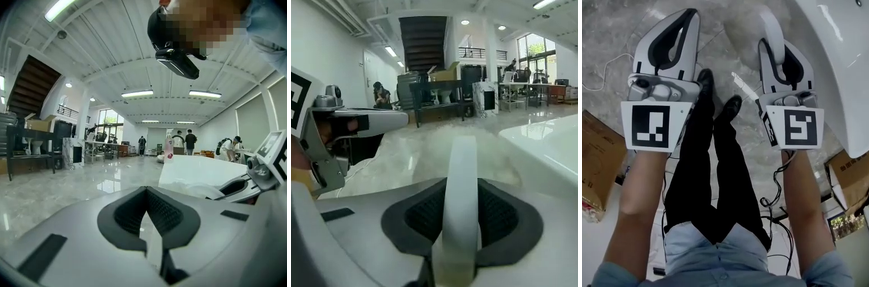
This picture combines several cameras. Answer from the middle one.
camera depth of the spot at 444,58 - 362 cm
lens-to-spot at 443,87 distance - 204 cm
distance from camera to the spot at 372,86 - 386 cm
